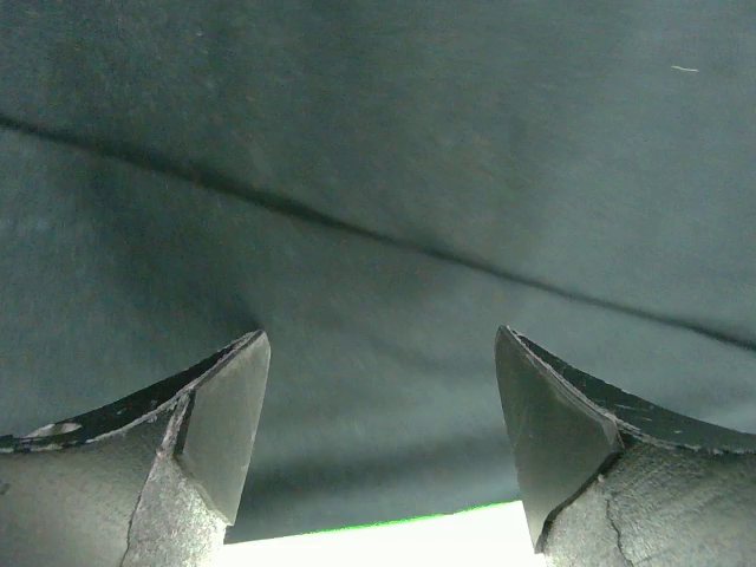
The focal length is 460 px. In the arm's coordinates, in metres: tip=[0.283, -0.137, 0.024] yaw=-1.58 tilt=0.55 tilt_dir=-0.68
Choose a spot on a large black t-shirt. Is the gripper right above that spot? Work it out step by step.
Large black t-shirt: at (373, 182)
Spot straight below the gripper: (364, 320)
Error right in the picture ≈ 0.004 m
Error up in the picture ≈ 0.048 m
Picture right, in the arm's axes = (cos(yaw), sin(yaw)) = (cos(-1.58), sin(-1.58)) = (-0.009, -1.000)
Picture up, in the arm's axes = (-sin(yaw), cos(yaw)) = (1.000, -0.009)
Move = error right × picture right + error up × picture up = 0.004 × (-0.009, -1.000) + 0.048 × (1.000, -0.009) = (0.048, -0.004) m
Target = tip + move = (0.283, -0.137) + (0.048, -0.004) = (0.331, -0.141) m
Length of the move = √(0.048² + (-0.004)²) = 0.048 m
Lined up (within 0.02 m)? 0.048 ≥ 0.02, so no
